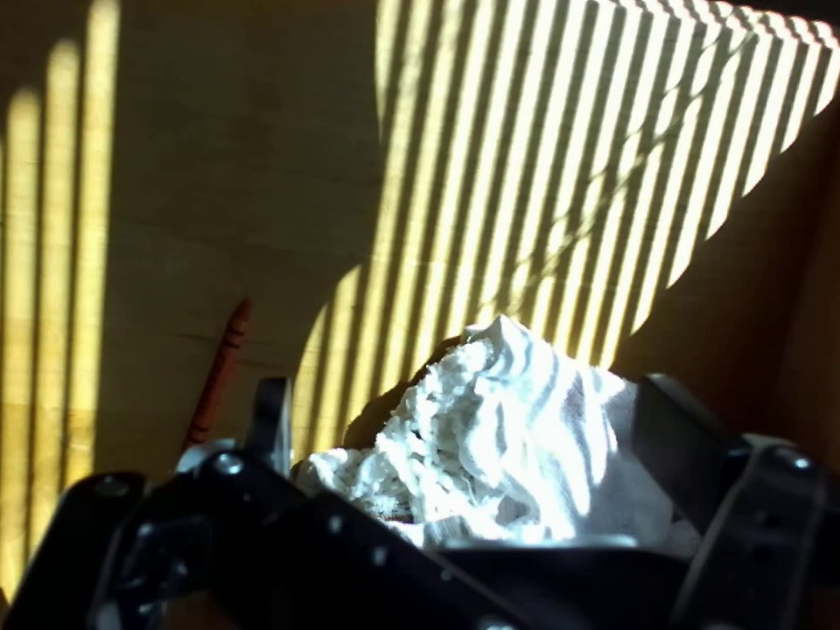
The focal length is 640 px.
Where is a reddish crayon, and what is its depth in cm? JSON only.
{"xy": [217, 375], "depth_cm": 31.5}
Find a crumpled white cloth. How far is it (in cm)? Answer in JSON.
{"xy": [517, 429], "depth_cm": 30.0}
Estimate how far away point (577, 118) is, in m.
0.321
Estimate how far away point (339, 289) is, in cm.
32.1
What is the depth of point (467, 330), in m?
0.323
